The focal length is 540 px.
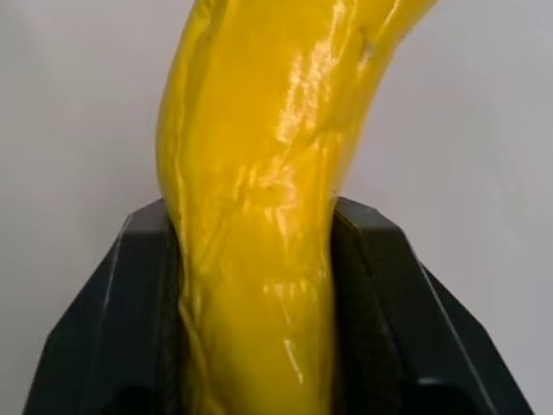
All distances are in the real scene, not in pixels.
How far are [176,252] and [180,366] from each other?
0.014m

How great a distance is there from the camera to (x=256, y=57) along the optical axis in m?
0.067

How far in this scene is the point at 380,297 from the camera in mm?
63

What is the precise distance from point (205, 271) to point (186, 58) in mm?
29

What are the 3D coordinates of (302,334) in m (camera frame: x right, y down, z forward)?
(0.003, 0.015, 0.065)

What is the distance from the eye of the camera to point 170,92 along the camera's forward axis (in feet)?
0.237

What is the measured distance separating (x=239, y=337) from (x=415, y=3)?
0.049 meters

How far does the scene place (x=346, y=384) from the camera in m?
0.069

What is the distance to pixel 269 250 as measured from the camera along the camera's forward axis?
0.066m

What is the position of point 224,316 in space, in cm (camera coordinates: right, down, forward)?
(-0.6, 1.3, 6.4)

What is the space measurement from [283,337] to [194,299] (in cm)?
1.2

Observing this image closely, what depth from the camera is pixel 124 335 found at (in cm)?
5.6

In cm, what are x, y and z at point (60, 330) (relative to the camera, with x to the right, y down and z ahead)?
(-2.4, 1.4, 5.8)

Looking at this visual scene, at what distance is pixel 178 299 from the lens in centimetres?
6.7

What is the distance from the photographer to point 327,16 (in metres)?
0.068

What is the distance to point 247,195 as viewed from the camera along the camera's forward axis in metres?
0.066
